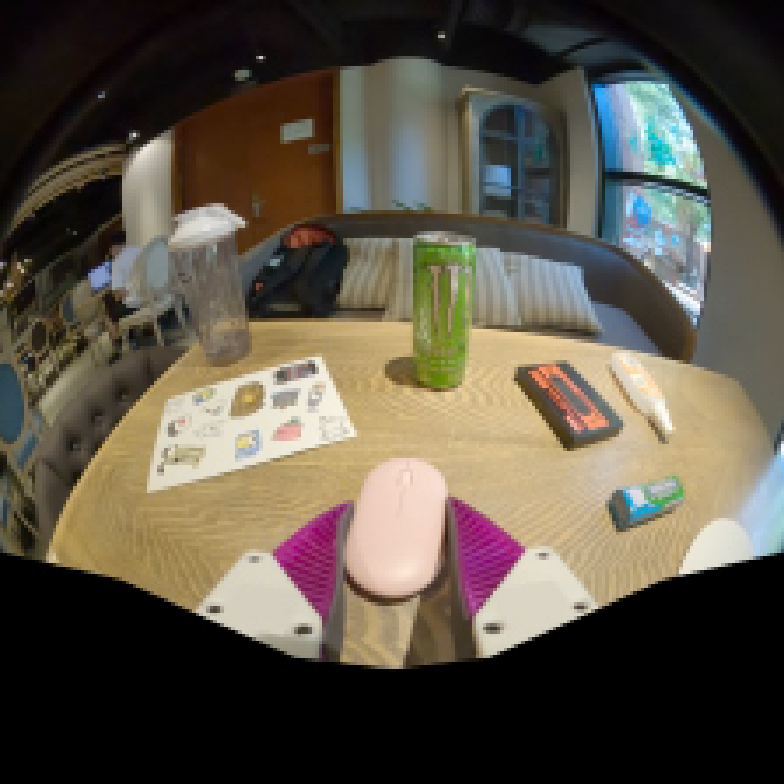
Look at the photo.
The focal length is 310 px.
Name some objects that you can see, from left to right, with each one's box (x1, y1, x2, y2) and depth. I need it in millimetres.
white chair: [119, 234, 186, 350]; 1765 mm
white sticker sheet: [147, 357, 357, 494]; 297 mm
white round object: [168, 203, 245, 252]; 257 mm
black backpack: [245, 224, 346, 318]; 1049 mm
striped pillow: [336, 238, 396, 308]; 1096 mm
striped pillow: [382, 238, 413, 322]; 992 mm
green energy drink can: [413, 231, 476, 388]; 235 mm
striped pillow: [472, 248, 522, 329]; 946 mm
striped pillow: [504, 252, 602, 336]; 920 mm
black orange box: [514, 364, 623, 452]; 273 mm
white glue bottle: [609, 354, 676, 441]; 270 mm

